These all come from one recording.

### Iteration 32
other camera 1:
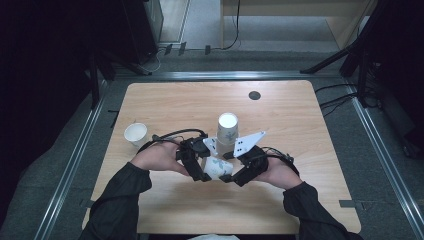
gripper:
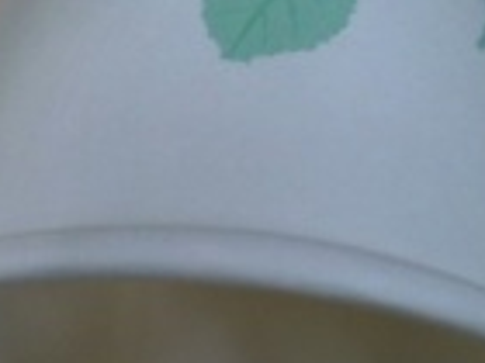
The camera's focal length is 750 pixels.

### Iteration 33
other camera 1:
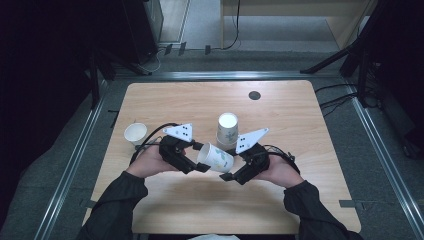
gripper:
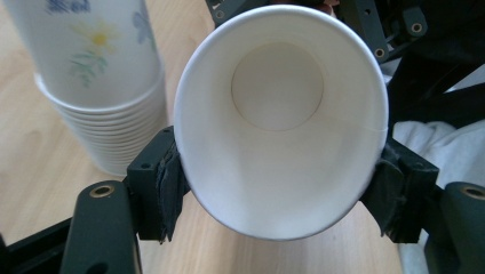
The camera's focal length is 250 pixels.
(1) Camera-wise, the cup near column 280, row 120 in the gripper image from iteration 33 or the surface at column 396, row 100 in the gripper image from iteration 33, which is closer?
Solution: cup near column 280, row 120 in the gripper image from iteration 33
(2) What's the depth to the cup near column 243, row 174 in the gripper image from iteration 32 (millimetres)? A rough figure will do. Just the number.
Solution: 47
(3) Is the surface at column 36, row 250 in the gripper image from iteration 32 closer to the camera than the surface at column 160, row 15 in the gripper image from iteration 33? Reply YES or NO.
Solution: YES
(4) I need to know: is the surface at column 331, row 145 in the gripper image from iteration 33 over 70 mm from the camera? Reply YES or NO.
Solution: YES
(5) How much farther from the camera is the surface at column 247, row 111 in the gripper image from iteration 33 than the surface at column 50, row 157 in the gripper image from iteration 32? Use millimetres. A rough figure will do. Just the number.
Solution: 77
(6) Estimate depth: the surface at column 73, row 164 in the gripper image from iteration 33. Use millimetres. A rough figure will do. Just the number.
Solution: 215
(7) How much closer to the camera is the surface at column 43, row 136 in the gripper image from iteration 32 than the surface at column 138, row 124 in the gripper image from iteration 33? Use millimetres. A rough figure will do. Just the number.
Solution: 115
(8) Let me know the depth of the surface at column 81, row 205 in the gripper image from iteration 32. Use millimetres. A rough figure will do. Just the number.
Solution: 46
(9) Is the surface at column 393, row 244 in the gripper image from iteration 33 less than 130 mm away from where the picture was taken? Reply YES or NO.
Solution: NO
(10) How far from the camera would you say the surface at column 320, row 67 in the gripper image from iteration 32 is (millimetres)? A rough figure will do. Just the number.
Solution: 52
